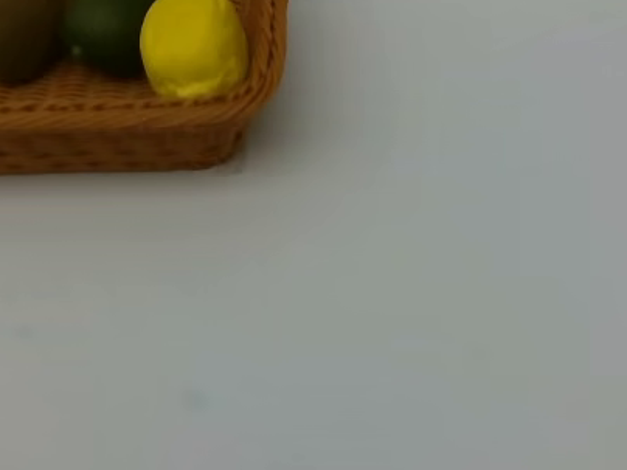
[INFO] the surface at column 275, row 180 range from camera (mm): 531
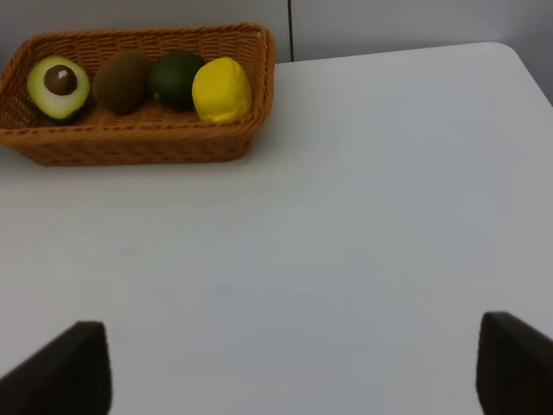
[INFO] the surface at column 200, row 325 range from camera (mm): 413
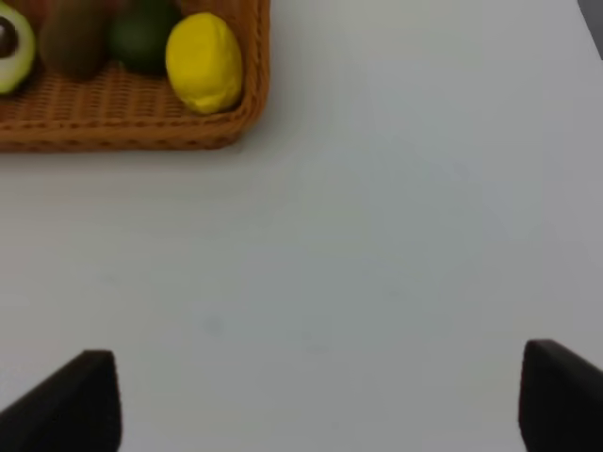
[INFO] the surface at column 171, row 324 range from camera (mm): 419
